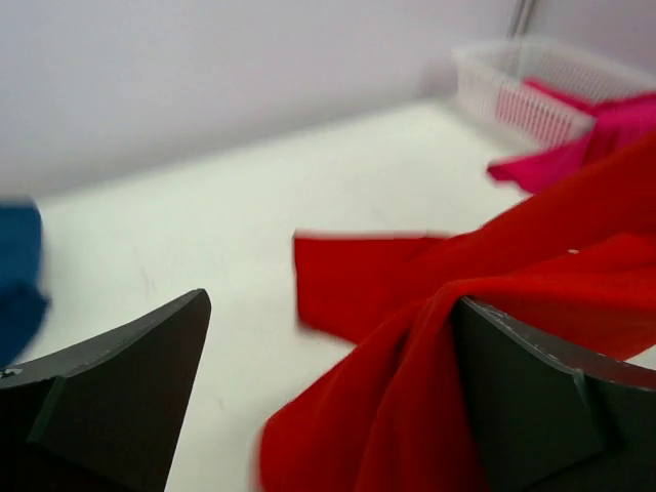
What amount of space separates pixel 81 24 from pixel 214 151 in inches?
10.31

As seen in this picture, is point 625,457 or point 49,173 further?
point 49,173

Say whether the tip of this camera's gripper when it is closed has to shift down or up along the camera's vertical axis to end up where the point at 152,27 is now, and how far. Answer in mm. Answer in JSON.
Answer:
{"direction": "up", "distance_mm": 338}

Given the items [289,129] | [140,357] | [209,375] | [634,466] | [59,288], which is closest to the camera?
[634,466]

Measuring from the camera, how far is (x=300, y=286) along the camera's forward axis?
0.491 meters

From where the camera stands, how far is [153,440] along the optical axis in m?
0.103

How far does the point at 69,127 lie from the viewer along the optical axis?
0.595m

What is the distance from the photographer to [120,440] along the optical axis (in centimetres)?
8.8

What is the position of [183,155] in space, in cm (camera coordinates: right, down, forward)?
(-25.9, -17.2, 70.9)

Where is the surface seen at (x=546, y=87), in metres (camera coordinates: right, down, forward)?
(0.468, -0.356, 0.860)

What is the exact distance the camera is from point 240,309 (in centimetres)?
47.3

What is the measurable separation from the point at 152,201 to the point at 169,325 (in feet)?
1.836

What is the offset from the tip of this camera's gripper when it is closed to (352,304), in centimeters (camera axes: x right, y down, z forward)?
(2.7, 4.4, 31.8)

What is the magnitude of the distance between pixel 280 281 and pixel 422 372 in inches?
15.27

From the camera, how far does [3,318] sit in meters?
0.409

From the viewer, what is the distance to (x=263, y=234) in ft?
1.853

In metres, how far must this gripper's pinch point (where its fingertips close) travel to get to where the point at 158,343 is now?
0.062

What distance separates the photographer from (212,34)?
2.000 feet

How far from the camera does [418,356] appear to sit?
0.127 metres

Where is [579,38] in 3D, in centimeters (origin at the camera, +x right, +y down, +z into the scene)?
(51.3, -44.0, 81.7)

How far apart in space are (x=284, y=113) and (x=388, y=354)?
2.251 ft

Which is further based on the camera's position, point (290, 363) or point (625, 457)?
point (290, 363)

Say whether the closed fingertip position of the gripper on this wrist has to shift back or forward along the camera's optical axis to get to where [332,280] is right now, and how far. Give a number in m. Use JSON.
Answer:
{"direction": "forward", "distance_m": 0.339}

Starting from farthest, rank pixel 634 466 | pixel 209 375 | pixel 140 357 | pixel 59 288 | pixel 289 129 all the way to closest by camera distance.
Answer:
pixel 289 129 > pixel 59 288 > pixel 209 375 > pixel 140 357 > pixel 634 466

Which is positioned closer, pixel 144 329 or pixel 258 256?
pixel 144 329

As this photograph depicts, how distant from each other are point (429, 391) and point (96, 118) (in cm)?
66.3

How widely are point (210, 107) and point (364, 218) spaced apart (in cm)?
33.2
